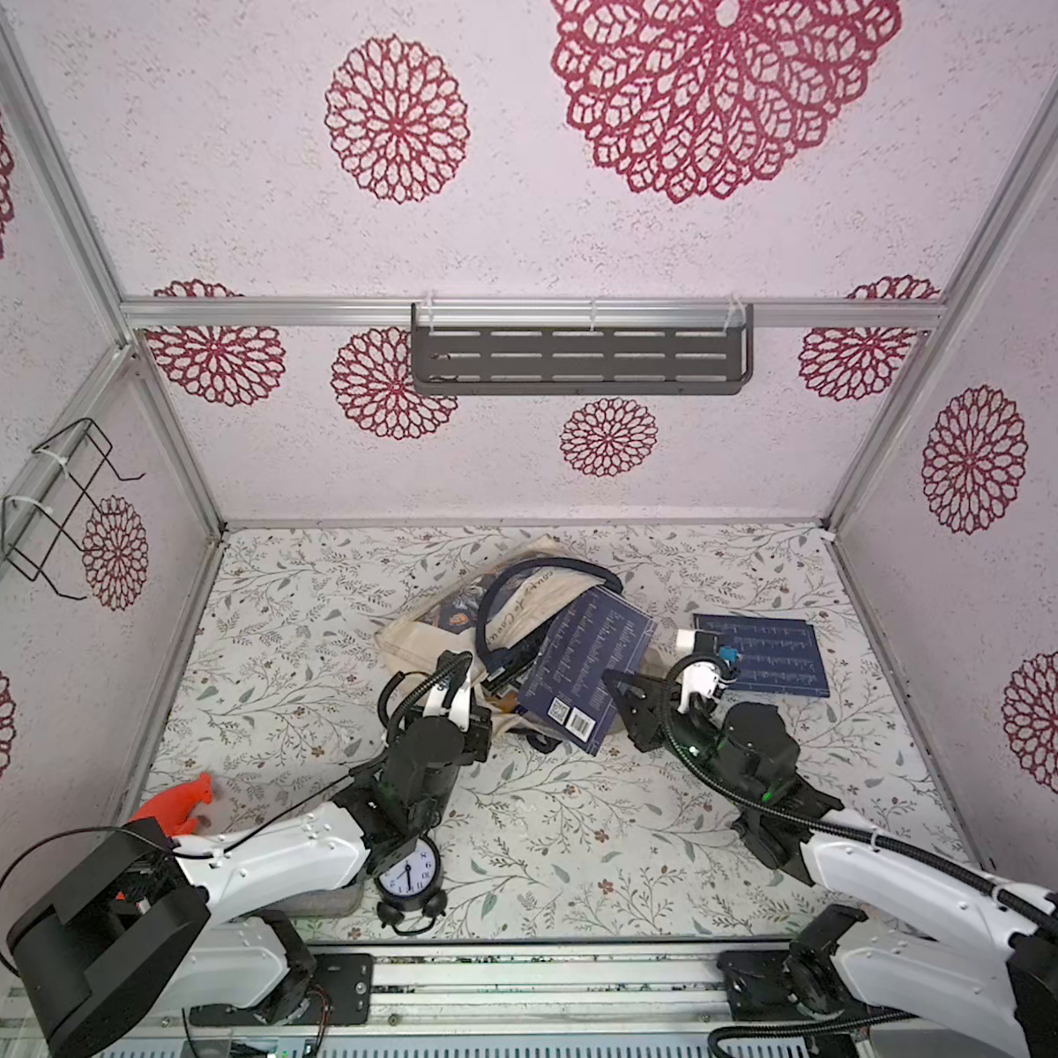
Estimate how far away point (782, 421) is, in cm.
112.1
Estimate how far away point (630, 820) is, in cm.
88.4
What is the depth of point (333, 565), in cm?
117.3
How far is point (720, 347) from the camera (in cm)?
95.1
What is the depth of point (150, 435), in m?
1.070
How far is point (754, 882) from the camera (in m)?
0.835
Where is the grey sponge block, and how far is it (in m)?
(327, 905), 0.783 m
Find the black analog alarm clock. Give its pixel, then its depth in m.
(408, 893), 0.801 m
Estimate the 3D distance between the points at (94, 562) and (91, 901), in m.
0.611
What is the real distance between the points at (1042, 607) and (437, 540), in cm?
89.1
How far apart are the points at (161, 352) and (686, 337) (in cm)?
79.9
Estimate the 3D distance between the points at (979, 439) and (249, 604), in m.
1.146
